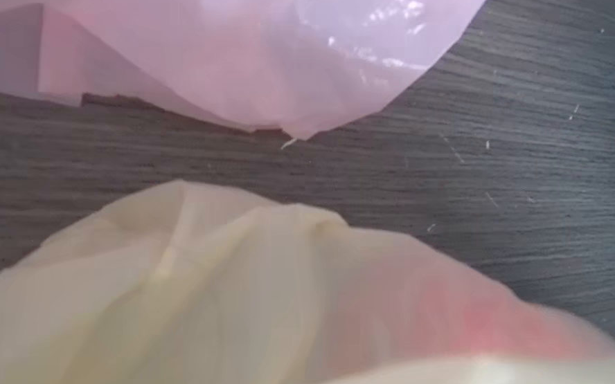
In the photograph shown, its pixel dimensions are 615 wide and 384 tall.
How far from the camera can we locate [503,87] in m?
0.197

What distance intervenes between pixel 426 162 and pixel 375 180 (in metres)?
0.025

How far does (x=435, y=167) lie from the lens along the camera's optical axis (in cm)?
17.2

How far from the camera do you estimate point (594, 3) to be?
0.777 feet

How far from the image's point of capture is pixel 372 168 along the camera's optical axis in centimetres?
15.3

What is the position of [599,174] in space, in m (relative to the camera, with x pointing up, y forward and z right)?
(0.005, 0.236, 0.129)

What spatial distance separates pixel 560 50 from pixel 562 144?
0.120 feet

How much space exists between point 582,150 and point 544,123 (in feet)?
0.100

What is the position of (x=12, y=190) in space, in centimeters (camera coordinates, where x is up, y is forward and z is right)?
(0.1, 9.6, -6.6)

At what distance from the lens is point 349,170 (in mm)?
146

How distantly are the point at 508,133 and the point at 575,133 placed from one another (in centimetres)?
4.7

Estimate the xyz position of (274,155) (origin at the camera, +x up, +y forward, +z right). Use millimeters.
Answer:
(9, 124, -9)

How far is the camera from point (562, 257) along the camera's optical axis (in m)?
0.216

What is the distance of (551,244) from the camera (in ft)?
0.695

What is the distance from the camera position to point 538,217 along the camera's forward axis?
0.681 feet

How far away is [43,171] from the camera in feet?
0.324
